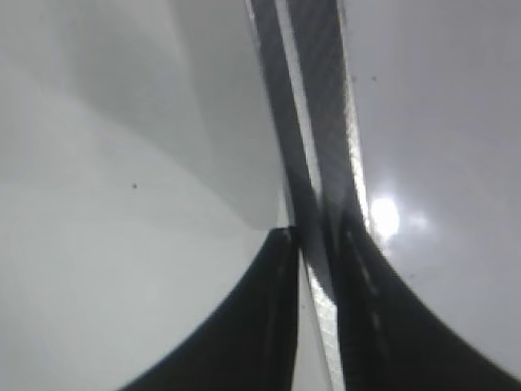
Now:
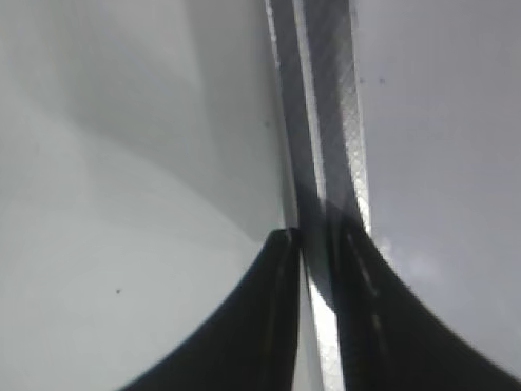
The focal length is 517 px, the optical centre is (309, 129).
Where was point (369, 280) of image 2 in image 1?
on the gripper
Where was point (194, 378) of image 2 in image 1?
on the gripper
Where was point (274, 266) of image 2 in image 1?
on the gripper
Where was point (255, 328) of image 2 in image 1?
on the gripper
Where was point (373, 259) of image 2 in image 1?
on the gripper
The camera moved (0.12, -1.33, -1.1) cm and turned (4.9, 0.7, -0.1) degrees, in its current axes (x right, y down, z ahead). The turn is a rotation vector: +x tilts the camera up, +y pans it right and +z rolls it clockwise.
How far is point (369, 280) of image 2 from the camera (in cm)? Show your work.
In image 1: it moves with the camera, so can't triangulate
Depth by eye ≈ 9.2 cm
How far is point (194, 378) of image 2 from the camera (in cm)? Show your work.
In image 1: it moves with the camera, so can't triangulate
Depth by eye ≈ 6.4 cm
